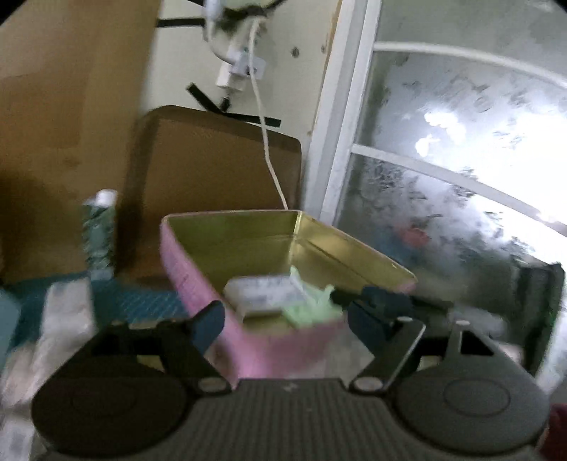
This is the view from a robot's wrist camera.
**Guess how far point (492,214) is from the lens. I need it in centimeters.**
36.8 cm

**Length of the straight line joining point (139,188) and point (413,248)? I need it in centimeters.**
52.4 cm

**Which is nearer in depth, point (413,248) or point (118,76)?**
point (118,76)

